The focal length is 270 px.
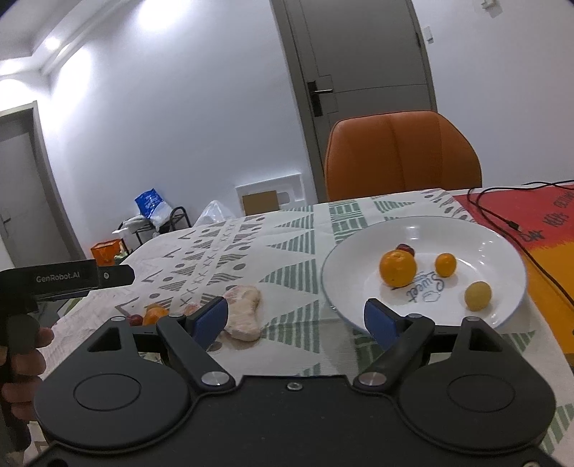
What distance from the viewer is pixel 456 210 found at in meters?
0.353

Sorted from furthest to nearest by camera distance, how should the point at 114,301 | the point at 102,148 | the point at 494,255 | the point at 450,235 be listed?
1. the point at 102,148
2. the point at 114,301
3. the point at 450,235
4. the point at 494,255

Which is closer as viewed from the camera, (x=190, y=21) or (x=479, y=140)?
(x=479, y=140)

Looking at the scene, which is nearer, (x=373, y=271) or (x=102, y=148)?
(x=373, y=271)

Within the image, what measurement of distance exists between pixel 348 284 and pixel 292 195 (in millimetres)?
1556

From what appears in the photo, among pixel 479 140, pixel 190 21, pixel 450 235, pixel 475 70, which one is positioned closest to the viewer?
pixel 450 235

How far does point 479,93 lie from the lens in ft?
2.869

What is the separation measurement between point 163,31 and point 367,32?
56.37 inches

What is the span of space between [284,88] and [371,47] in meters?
0.622

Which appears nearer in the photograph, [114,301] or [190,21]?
[114,301]

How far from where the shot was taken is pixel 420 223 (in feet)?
1.016

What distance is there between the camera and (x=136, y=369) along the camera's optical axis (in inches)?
2.09

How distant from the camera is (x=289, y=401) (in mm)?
50

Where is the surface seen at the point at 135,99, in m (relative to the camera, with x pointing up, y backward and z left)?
(1.057, -1.586, 1.221)

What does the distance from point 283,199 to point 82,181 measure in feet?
6.607

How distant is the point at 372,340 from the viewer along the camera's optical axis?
21.4cm

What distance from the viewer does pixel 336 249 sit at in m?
0.294

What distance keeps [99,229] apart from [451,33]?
3.153 metres

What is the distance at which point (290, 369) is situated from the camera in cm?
20.6

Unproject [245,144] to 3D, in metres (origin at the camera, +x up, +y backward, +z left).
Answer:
(0.613, -1.688, 0.331)

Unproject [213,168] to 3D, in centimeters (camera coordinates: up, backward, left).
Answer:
(48.5, -178.4, 57.3)

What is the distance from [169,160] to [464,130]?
1.956 meters

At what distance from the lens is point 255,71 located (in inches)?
57.51
